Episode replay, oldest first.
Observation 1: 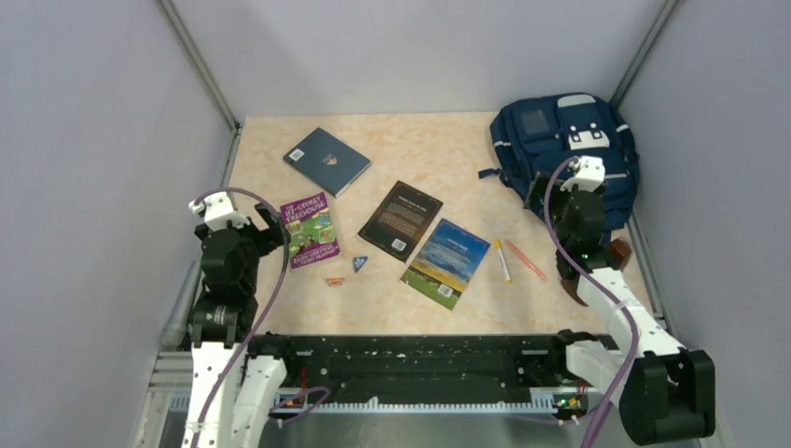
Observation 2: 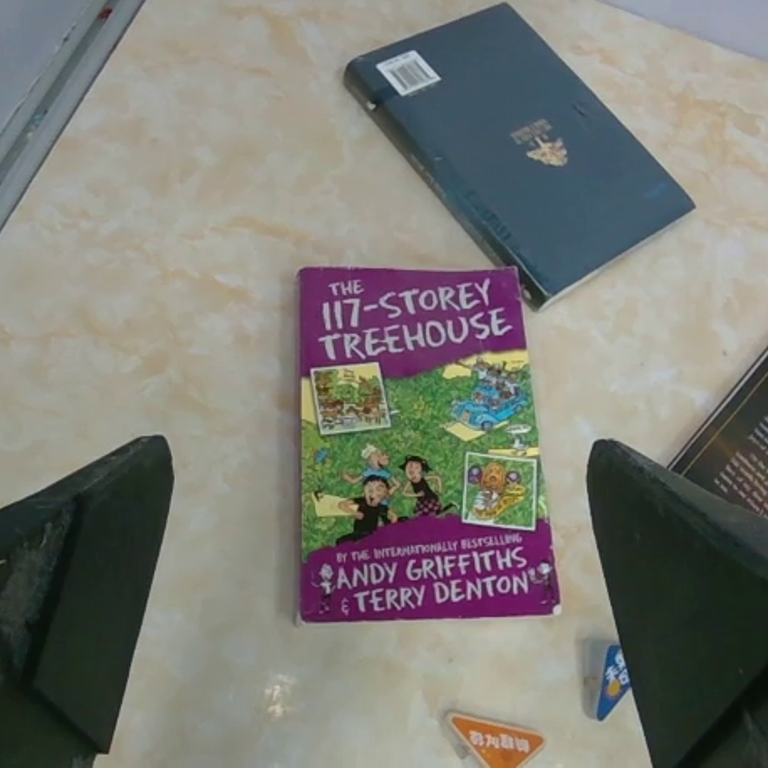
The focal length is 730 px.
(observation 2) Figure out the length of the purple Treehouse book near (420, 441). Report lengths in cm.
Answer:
19.4 centimetres
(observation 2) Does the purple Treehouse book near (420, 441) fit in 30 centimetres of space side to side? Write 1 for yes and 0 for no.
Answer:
1
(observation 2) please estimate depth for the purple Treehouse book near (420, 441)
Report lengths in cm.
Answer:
38.6 centimetres
